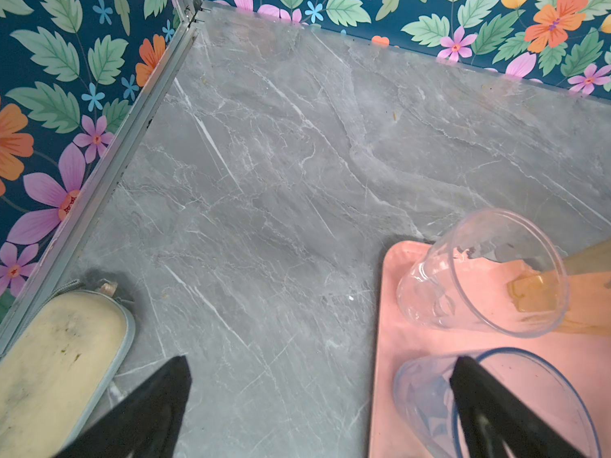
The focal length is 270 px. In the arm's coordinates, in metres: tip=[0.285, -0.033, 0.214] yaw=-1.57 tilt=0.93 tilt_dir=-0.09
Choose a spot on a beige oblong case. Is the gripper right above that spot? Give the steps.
Beige oblong case: at (26, 414)
Spot straight below the gripper: (303, 363)
Offset right in the picture ≈ -0.206 m
Offset up in the picture ≈ -0.030 m
Picture right, in the arm's axes = (cos(yaw), sin(yaw)) = (cos(-1.57), sin(-1.57)) = (0.001, -1.000)
Picture up, in the arm's axes = (-sin(yaw), cos(yaw)) = (1.000, 0.001)
Move = offset right × picture right + offset up × picture up = -0.206 × (0.001, -1.000) + (-0.030) × (1.000, 0.001) = (-0.030, 0.206) m
Target = tip + move = (0.285, -0.033) + (-0.030, 0.206) = (0.255, 0.173) m
Distance to move = √((-0.030)² + 0.206²) = 0.208 m
Lined up (within 0.02 m)? 0.208 ≥ 0.02, so no
